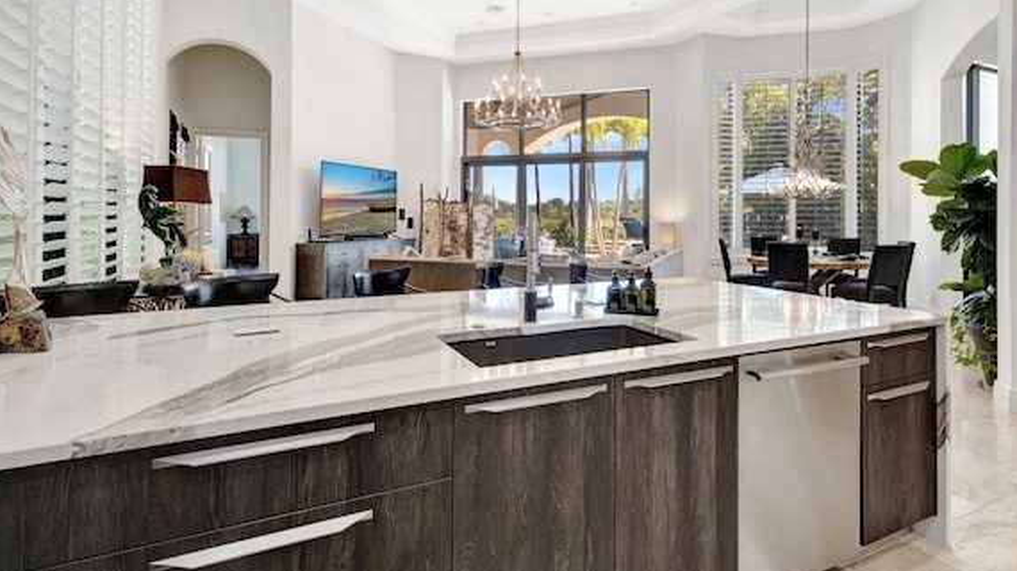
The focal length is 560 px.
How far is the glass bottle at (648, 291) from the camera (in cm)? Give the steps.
Opposite edges: (646, 267), (649, 315)
True size ≈ 17.1 cm
Size in the image = sqrt((649 - 646)^2 + (315 - 267)^2) = 48 px
Depth = focal length * true size / size in the image = 560 * 17.1 / 48 = 199.5 cm
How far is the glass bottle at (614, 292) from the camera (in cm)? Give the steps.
Opposite edges: (614, 271), (612, 312)
True size ≈ 15.3 cm
Size in the image = sqrt((614 - 612)^2 + (312 - 271)^2) = 41 px
Depth = focal length * true size / size in the image = 560 * 15.3 / 41 = 209.0 cm
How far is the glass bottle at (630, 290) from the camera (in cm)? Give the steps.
Opposite edges: (630, 272), (629, 313)
True size ≈ 14.9 cm
Size in the image = sqrt((630 - 629)^2 + (313 - 272)^2) = 41 px
Depth = focal length * true size / size in the image = 560 * 14.9 / 41 = 203.5 cm
